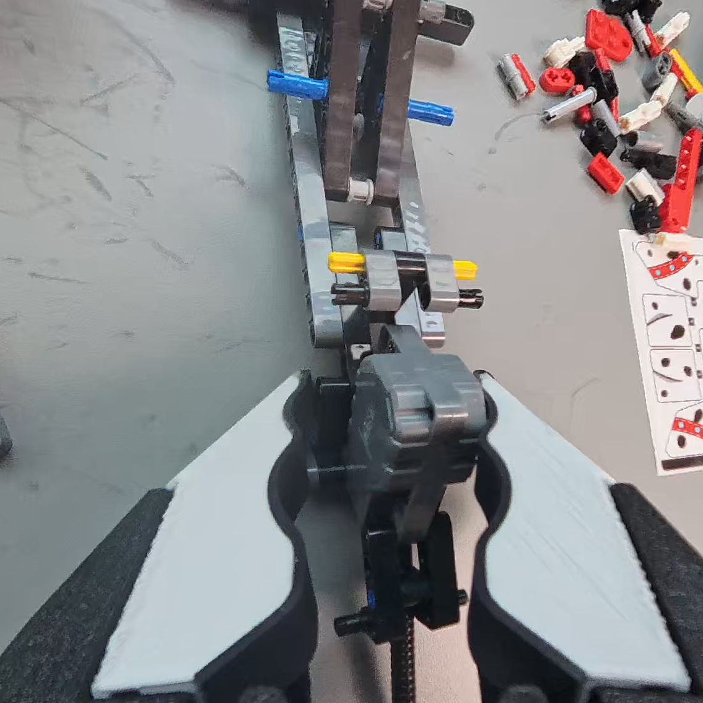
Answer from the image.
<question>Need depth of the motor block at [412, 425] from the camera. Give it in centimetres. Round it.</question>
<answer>10</answer>
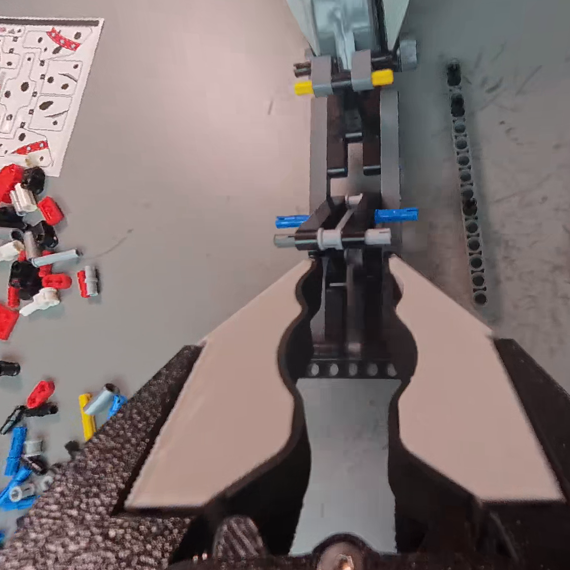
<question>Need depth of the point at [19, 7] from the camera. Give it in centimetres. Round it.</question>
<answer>33</answer>
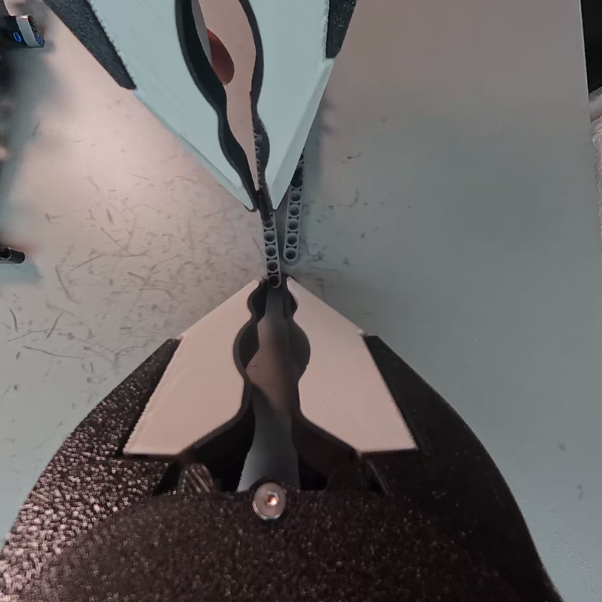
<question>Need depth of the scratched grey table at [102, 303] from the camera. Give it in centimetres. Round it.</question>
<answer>15</answer>
